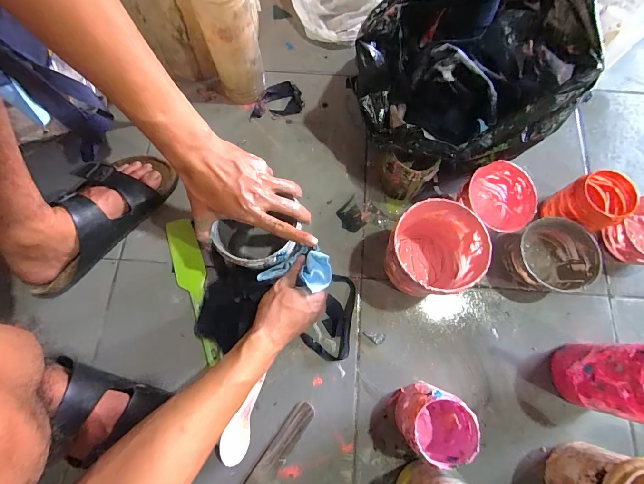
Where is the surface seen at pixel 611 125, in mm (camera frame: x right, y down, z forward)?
(546, -219, 616)

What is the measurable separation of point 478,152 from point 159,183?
497mm

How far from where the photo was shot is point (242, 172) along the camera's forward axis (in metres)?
0.374

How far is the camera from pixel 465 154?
1.444ft

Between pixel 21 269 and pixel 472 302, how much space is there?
0.677 metres

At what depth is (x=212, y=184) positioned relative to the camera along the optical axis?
14.33 inches

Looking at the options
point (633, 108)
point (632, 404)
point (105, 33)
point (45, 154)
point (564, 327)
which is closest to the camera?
point (105, 33)

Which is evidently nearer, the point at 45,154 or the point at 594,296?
the point at 594,296

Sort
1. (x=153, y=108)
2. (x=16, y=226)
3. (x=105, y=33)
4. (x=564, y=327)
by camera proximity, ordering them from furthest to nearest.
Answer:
(x=564, y=327)
(x=16, y=226)
(x=153, y=108)
(x=105, y=33)

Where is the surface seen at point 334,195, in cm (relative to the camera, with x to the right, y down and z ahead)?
(2.1, -8.2, 57.4)

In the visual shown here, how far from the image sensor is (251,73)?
0.558 meters

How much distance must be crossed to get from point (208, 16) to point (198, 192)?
27.7 centimetres

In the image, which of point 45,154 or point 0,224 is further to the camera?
point 45,154

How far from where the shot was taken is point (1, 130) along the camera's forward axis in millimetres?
343

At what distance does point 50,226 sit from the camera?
442 millimetres

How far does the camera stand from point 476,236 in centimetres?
45.5

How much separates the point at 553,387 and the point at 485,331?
0.374 feet

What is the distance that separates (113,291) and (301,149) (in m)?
0.400

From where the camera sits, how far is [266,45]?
67.4 cm

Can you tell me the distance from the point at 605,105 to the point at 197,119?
2.442 ft

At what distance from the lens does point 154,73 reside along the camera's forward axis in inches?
11.72

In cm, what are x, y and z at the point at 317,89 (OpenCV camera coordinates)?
(-0.9, -29.6, 63.7)

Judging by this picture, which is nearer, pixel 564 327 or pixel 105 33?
pixel 105 33
